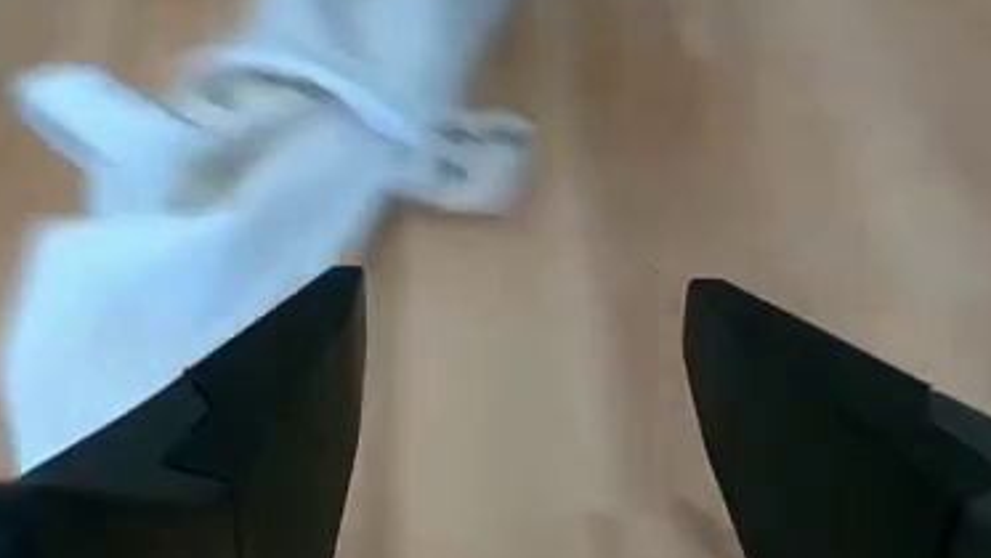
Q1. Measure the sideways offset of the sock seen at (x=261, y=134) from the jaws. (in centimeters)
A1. Left by 5.9 cm.

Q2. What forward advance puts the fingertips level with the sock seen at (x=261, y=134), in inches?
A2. 4.4 in.

